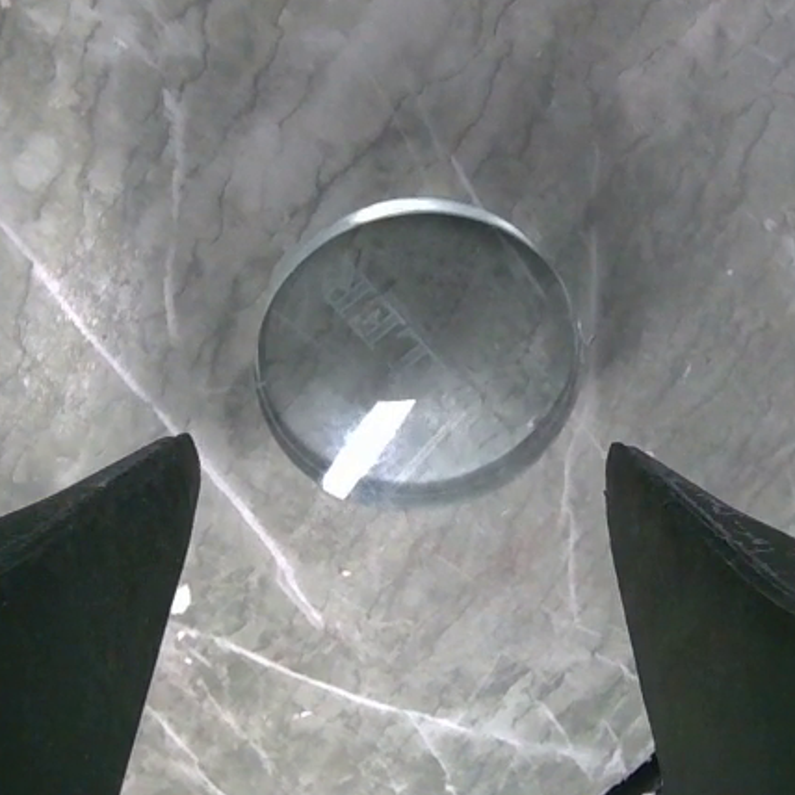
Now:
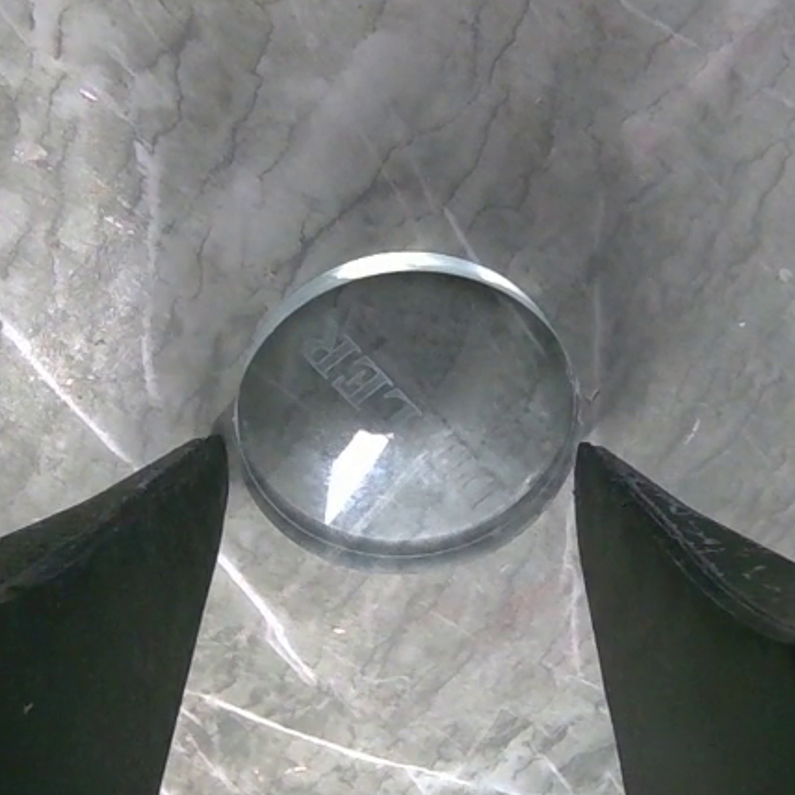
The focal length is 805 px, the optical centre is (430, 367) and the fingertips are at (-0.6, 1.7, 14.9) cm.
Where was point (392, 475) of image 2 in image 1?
[401, 415]
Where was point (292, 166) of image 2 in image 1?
[309, 113]
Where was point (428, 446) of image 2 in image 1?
[437, 386]
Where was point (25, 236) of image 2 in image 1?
[57, 179]
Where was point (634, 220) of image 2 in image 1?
[628, 169]
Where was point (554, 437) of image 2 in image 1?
[553, 379]
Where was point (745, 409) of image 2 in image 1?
[733, 356]
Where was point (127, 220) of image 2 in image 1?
[153, 164]
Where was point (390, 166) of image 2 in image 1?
[401, 115]
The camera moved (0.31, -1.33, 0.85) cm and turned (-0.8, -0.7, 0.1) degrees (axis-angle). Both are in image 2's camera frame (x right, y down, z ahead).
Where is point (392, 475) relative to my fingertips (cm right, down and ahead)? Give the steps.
Same point in image 1: (401, 415)
Lens distortion: small
With the camera's turn undone = (401, 415) rotated by (0.8, 0.7, -0.1) degrees = (411, 404)
Parallax in y = 404 - 475 = -71 px
Pixels from centre = 404 - 367 = 37 px
Depth = (focal length * move down - pixels from centre * move ahead) / parallax = (805 * (-1.33) - 37 * 0.85) / (-71) = (-1070.65 - 31.45) / (-71) = -1102.1 / (-71) = 15.5 cm
Right of the camera = (x - centre x) * depth / focal length = (392 - 430) * 15.5 / 805 = -0.7 cm
Down from the camera = (y - centre y) * depth / focal length = (475 - 367) * 15.5 / 805 = 2.1 cm
Offset = (right, down, depth) - fingertips = (-0.7, 2.1, 15.5) - (-0.6, 1.7, 14.9) = (-0.1, 0.4, 0.6) cm
If I closed now, would that point be between the fingertips? yes
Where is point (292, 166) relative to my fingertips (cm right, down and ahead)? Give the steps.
Same point in image 1: (309, 113)
Lens distortion: small
With the camera's turn undone = (309, 113) rotated by (0.8, 0.7, -0.1) degrees = (318, 101)
Parallax in y = 101 - 166 = -65 px
Pixels from centre = 101 - 367 = -266 px
Depth = (focal length * move down - pixels from centre * move ahead) / parallax = (805 * (-1.33) - (-266) * 0.85) / (-65) = (-1070.65 - (-226.1)) / (-65) = -844.55 / (-65) = 13.0 cm
Right of the camera = (x - centre x) * depth / focal length = (292 - 430) * 13.0 / 805 = -2.2 cm
Down from the camera = (y - centre y) * depth / focal length = (166 - 367) * 13.0 / 805 = -3.2 cm
Offset = (right, down, depth) - fingertips = (-2.2, -3.2, 13.0) - (-0.6, 1.7, 14.9) = (-1.6, -4.9, -1.9) cm
If I closed now, would that point be between the fingertips? no
